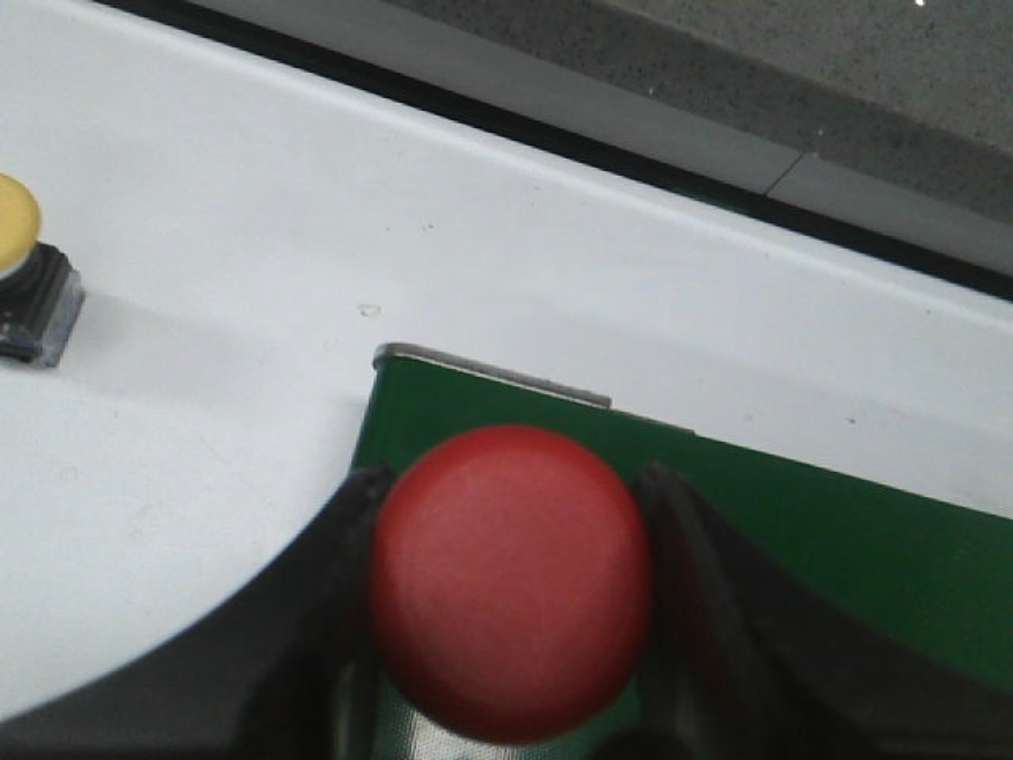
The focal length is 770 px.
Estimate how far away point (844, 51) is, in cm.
34.3
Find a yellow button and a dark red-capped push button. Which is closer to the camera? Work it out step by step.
Yellow button: at (19, 209), depth ~ 23.9 cm
Dark red-capped push button: at (512, 577), depth ~ 9.7 cm
Depths: 9.7 < 23.9
Closer to the camera: dark red-capped push button
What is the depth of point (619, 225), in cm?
39.0
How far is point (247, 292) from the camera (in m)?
0.325
